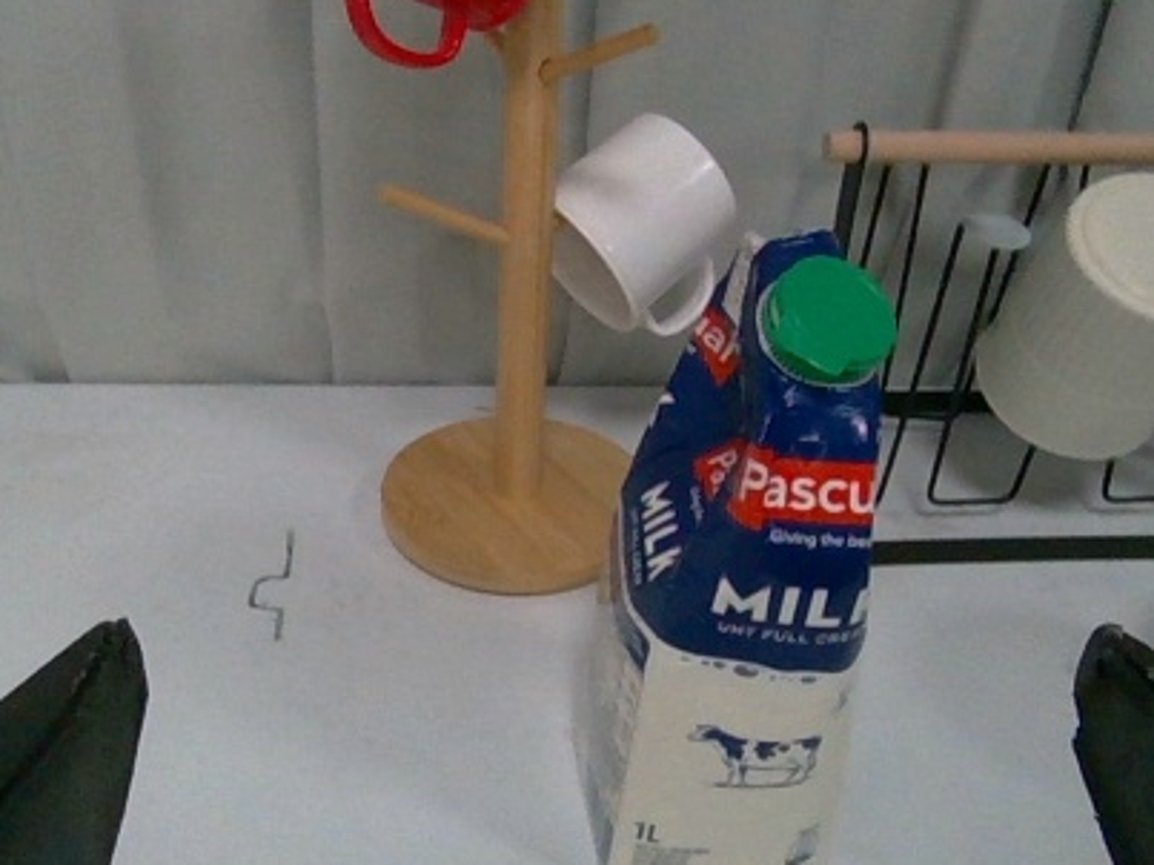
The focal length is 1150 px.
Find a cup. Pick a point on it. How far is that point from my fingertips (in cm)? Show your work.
Where the fingertips would meet: pixel (584, 633), depth ≈ 10.2 cm
Cup: pixel (645, 204), depth ≈ 46.3 cm
Forward = object depth - fingertip depth = 46.3 - 10.2 = 36.1 cm
Right of the fingertips ≈ 5.6 cm
Down from the fingertips ≈ -9.7 cm
Total distance = √(forward² + right² + down²) = √(36.1² + 5.6² + (-9.7)²) = 37.8 cm
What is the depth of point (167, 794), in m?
0.397
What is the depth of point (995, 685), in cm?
44.7
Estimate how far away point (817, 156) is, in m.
0.548
